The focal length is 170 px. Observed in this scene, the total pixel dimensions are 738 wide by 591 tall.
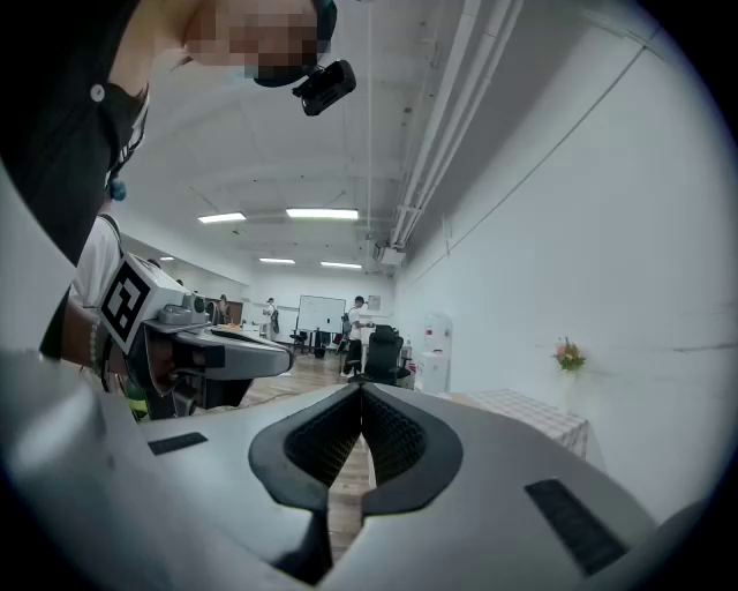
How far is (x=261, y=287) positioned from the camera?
17.661 ft

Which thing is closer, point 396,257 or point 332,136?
point 332,136

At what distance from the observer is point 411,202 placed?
222.8 cm

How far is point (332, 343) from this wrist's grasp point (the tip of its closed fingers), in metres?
5.408

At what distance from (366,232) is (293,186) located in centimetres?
205.3

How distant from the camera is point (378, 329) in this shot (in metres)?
2.892

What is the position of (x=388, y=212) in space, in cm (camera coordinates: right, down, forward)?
(50.5, -189.7, 363.3)

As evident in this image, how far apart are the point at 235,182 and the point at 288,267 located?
3.086m

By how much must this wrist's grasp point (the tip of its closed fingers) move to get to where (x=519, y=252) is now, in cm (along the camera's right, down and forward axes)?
(103.7, -35.9, 81.2)

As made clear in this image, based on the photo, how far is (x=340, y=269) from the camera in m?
5.586

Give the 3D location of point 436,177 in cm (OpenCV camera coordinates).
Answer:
(77.4, -131.5, 159.4)

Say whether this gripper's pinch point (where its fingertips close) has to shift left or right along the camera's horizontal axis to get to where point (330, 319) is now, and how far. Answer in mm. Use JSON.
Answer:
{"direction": "left", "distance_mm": 922}

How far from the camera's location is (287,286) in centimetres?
544.1

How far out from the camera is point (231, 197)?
3202 millimetres

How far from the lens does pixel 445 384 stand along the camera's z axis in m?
1.757

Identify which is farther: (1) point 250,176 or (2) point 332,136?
(1) point 250,176

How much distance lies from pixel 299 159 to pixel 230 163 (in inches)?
56.46

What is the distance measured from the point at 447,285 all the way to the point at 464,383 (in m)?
1.171

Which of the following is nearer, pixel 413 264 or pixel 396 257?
pixel 413 264

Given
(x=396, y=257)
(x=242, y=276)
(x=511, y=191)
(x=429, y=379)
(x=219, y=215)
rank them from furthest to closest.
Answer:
(x=242, y=276), (x=396, y=257), (x=219, y=215), (x=429, y=379), (x=511, y=191)

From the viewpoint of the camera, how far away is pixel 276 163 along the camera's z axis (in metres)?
2.440

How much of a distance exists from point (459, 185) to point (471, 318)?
1.601m

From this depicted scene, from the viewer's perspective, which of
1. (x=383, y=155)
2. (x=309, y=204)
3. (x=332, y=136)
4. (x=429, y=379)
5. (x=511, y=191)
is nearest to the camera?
(x=511, y=191)

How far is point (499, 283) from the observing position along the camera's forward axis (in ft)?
3.693

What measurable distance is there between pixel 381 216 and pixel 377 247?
733 mm

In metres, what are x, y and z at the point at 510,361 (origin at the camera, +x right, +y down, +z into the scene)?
(0.967, 0.427, 0.924)

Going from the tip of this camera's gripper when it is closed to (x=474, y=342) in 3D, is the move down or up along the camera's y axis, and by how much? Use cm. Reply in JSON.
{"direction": "down", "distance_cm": 34.9}
